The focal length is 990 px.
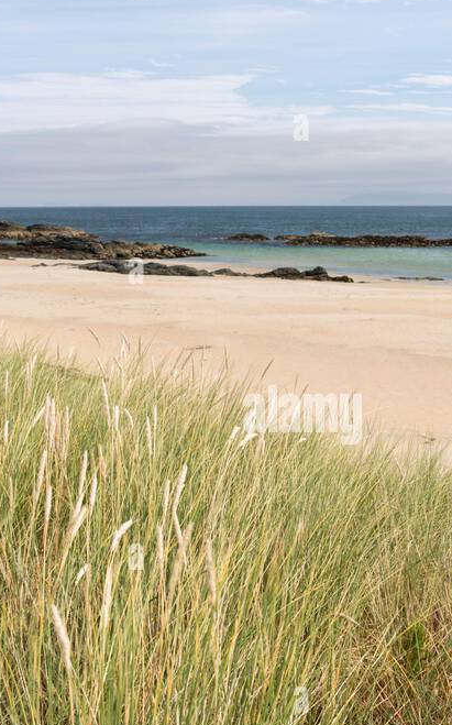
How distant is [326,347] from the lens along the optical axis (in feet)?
44.6

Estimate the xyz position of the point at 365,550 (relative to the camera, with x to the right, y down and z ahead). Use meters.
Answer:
(0.50, 0.67, 3.47)

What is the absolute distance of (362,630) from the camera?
3.04 metres

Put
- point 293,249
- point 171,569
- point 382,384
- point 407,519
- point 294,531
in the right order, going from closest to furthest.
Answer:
1. point 171,569
2. point 294,531
3. point 407,519
4. point 382,384
5. point 293,249

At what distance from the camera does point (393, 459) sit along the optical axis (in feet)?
17.5

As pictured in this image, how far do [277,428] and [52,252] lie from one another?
37.8m

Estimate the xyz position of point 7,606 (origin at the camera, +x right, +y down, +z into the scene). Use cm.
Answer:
(-45, 51, 205)

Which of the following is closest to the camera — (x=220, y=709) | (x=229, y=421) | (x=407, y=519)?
(x=220, y=709)

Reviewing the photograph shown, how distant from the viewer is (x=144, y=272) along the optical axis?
101 feet

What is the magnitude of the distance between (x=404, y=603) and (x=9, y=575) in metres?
1.47

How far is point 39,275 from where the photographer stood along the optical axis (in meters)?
27.0

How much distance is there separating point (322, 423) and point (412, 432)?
299 cm

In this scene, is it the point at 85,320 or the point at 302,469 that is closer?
the point at 302,469

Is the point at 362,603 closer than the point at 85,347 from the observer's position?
Yes

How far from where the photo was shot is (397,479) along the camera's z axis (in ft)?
15.4

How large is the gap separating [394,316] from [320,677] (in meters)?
16.1

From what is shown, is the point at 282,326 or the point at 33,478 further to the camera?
the point at 282,326

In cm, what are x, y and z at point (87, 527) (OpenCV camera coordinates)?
(-34, 40, 242)

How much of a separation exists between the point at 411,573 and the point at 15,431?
152cm

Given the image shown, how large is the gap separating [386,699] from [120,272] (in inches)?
1150

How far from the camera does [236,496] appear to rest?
332cm

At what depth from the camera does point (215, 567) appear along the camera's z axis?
2.14 metres

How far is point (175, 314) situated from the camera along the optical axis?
17.9 metres
